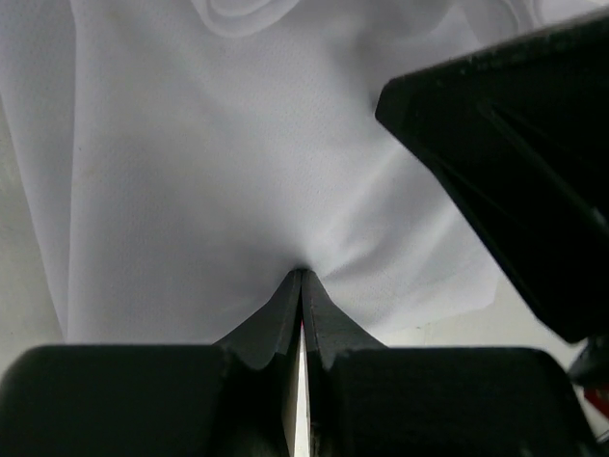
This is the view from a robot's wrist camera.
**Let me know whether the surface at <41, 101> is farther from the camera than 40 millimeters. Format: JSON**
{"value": true}

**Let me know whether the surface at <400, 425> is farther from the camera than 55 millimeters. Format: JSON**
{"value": false}

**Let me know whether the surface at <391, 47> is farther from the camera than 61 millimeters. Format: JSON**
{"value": true}

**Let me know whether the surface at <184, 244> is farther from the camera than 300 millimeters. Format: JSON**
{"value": false}

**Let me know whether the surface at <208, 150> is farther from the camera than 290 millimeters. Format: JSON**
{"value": false}

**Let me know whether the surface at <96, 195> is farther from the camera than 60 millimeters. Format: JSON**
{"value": true}

